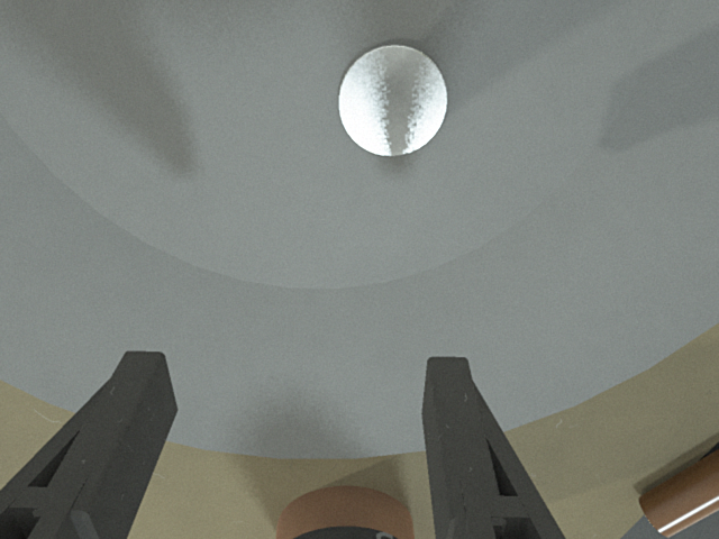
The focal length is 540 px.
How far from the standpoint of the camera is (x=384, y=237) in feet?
0.426

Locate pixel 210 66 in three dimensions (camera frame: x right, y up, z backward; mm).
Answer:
(-30, 41, -109)

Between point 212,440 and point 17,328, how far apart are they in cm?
5.8

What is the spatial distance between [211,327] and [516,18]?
0.099m

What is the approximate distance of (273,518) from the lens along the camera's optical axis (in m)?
0.194

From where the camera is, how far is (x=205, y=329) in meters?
0.138

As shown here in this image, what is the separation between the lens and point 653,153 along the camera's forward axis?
116 millimetres

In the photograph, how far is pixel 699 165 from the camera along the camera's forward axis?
115mm

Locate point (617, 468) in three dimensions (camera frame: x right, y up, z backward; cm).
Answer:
(8.8, -6.8, -18.3)

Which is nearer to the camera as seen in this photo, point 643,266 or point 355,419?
point 643,266

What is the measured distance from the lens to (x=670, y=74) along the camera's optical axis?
0.109 metres

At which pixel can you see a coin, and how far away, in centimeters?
(392, 100), 11.1 centimeters

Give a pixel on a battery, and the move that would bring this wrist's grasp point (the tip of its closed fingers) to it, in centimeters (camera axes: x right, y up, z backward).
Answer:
(683, 496), offset (11.6, -5.6, -8.8)

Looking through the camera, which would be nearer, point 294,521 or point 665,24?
point 665,24

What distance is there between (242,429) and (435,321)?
6.2 centimetres

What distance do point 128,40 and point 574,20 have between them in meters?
0.088

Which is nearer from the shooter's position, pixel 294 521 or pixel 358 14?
pixel 358 14

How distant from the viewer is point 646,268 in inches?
4.99

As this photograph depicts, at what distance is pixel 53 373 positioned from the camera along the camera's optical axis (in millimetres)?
138
